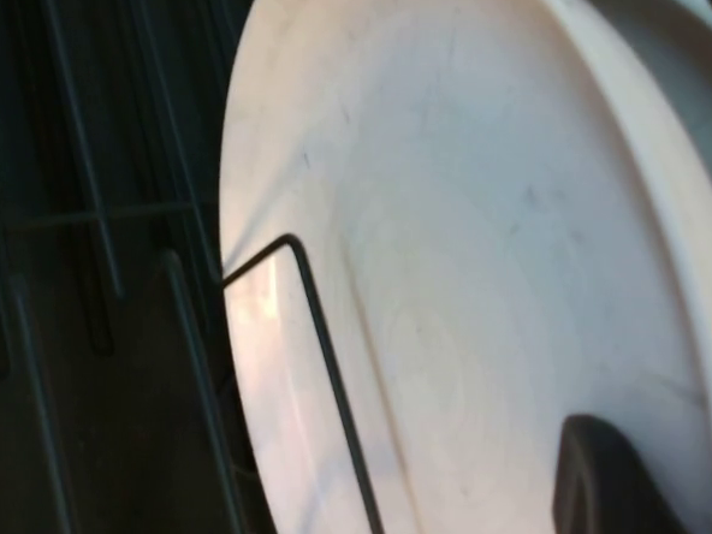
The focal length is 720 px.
How far is the point at 41,508 from where the picture was taken?
=> about 22 centimetres
How far away from the viewer does the point at 141,419 sit?
=> about 24 centimetres
Range to the point at 164,297?
=> about 25 centimetres
Let me know the depth of the point at 16,516.
=> about 22 centimetres
